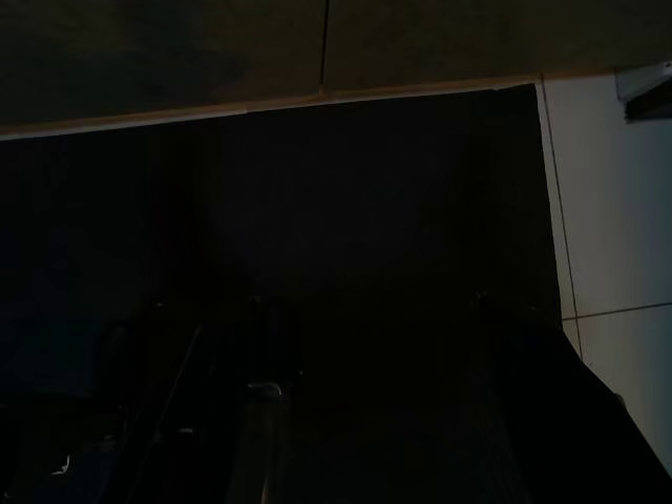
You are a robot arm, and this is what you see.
point (552, 144) distance to camera: 67.9cm.
distance from camera to point (316, 144): 66.3cm.
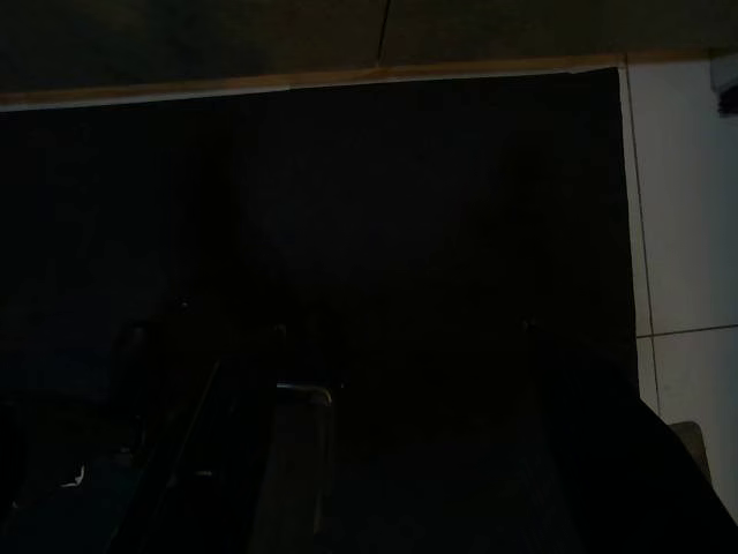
point (383, 476) distance to camera: 63.7cm.
distance from camera to point (587, 245): 66.8cm.
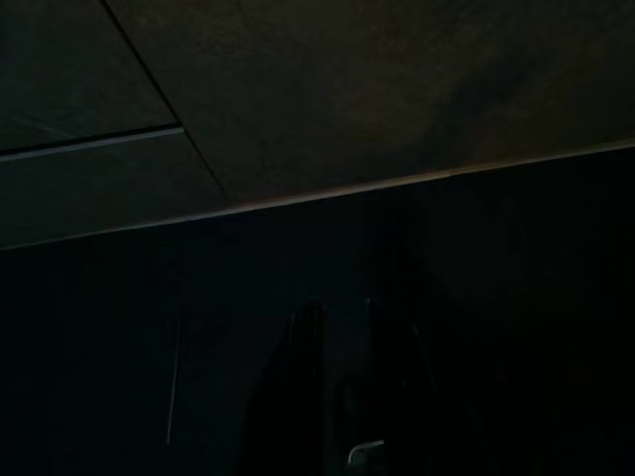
point (464, 72) distance to camera: 39.7cm.
distance from camera to point (438, 87): 41.6cm.
